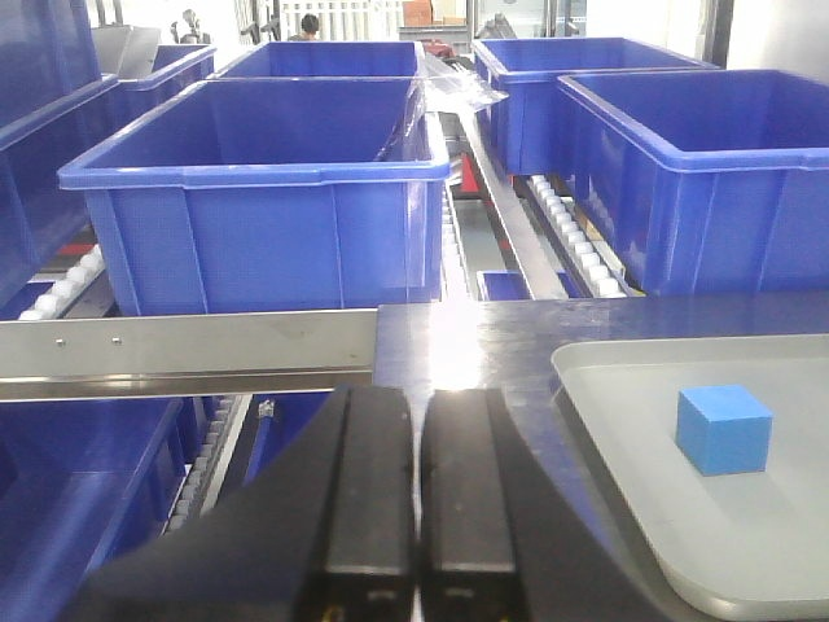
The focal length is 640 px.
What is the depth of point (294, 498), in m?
0.081
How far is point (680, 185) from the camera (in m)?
0.590
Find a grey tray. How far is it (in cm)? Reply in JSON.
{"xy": [738, 543], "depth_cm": 30.4}
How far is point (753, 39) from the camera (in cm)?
122.0
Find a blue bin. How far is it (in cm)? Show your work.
Location: (249, 195)
Edge pixels: (86, 200), (441, 189)
Size in pixels = √((441 - 86)² + (200 - 189)²) = 355 px
Physical size ≈ 31.9 cm
Distance from the camera = focal length × physical size / size in pixels = 640 × 31.9 / 355 = 57.5 cm
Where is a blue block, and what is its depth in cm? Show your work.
Location: (723, 426)
Edge pixels: (724, 386), (724, 473)
Size in pixels = 473 - 386 = 87 px
Physical size ≈ 4.8 cm
Distance from the camera = focal length × physical size / size in pixels = 640 × 4.8 / 87 = 35.3 cm
